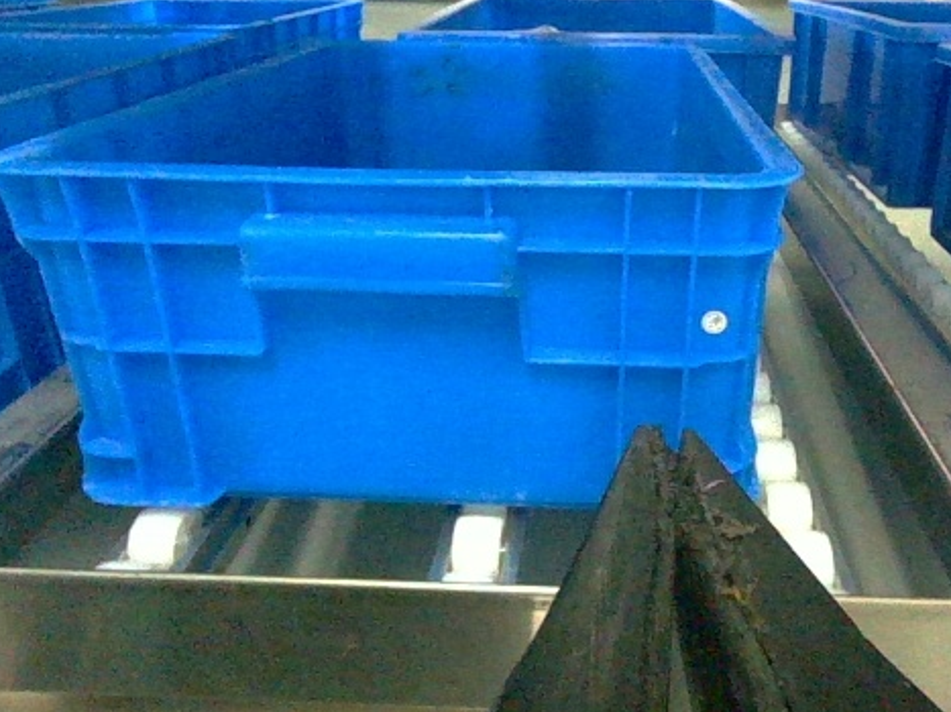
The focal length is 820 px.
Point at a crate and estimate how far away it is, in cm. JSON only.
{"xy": [385, 279], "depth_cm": 30.6}
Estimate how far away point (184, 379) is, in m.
0.35
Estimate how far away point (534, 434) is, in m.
0.35
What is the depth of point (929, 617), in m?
0.30
